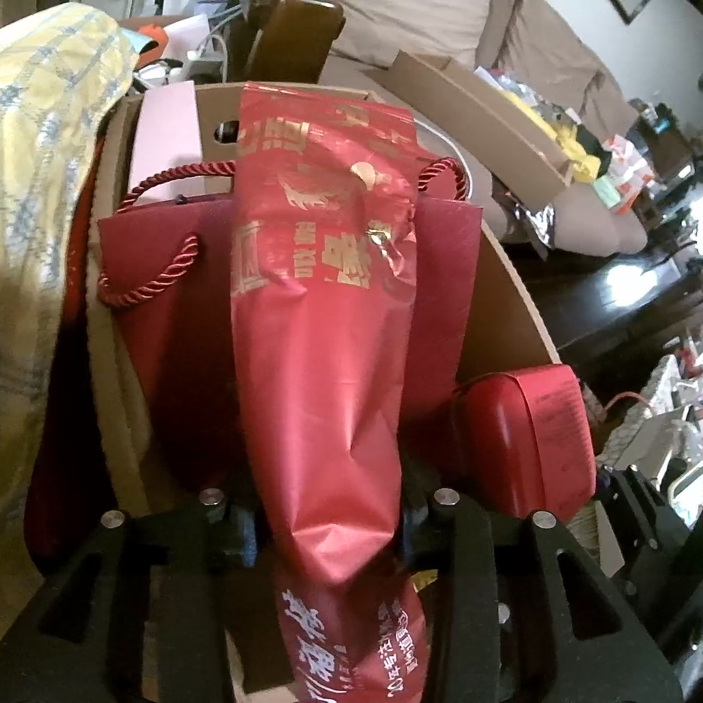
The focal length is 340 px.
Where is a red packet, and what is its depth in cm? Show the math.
Position in the image: (325, 247)
Opposite edges: (238, 394), (401, 393)
Size in pixels = √((401 - 238)² + (394 - 393)²) = 163 px
Actual size ≈ 4.0 cm
Depth = focal length × actual size / size in pixels = 340 × 4.0 / 163 = 8.3 cm
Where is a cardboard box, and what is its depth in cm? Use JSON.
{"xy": [436, 86], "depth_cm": 41.9}
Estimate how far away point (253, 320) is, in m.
0.075
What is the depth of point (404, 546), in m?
0.066
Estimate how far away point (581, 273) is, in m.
1.154
